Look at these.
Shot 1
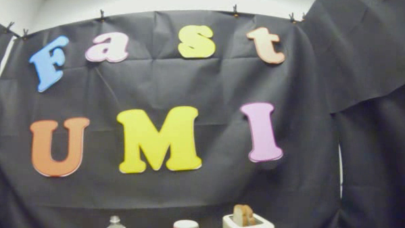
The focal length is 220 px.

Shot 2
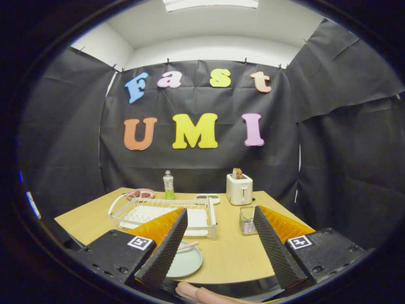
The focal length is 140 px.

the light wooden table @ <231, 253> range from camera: 11.6 inches
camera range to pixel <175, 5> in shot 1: 47.3 inches
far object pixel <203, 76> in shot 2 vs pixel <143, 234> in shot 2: Pixel <203, 76> in shot 2
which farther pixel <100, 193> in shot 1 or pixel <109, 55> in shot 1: Pixel <109, 55> in shot 1
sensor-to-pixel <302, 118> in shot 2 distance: 34.9 inches
